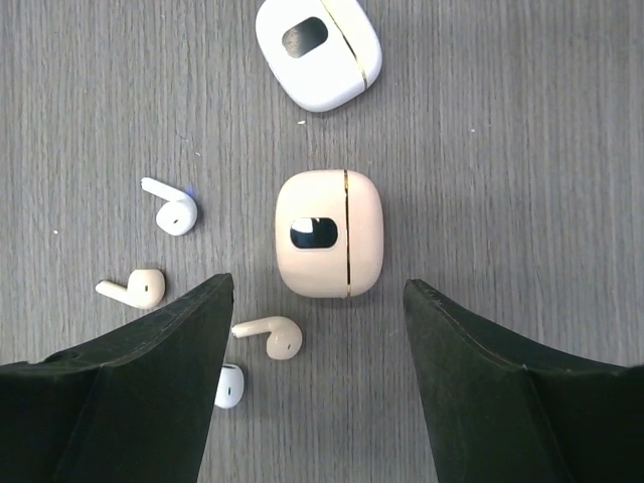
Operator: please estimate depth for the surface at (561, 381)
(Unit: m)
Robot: about 0.052 m
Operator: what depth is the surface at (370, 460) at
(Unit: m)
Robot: about 0.179 m
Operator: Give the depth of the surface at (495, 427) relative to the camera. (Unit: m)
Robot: about 0.071 m
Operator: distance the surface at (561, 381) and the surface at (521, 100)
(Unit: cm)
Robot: about 16.3 cm
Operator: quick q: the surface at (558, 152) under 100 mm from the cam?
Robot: no
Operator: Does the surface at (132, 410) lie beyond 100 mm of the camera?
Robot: no
